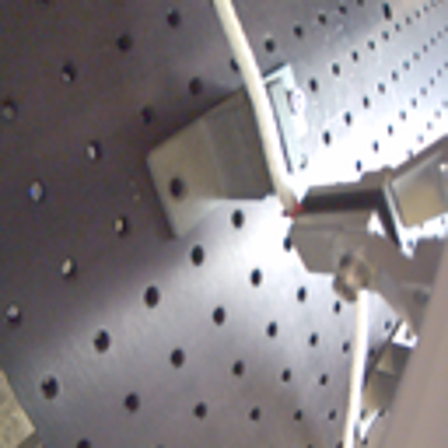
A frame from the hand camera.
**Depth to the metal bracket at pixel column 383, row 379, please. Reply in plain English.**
The depth is 9.7 inches.

